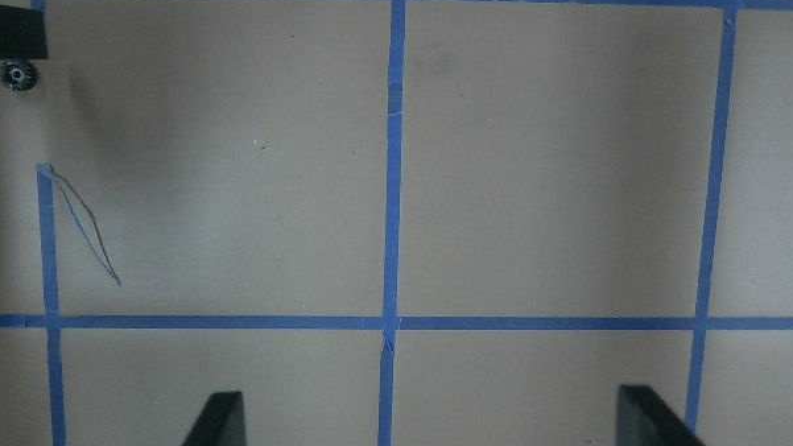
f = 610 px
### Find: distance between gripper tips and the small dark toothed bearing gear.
Approximately 386mm.

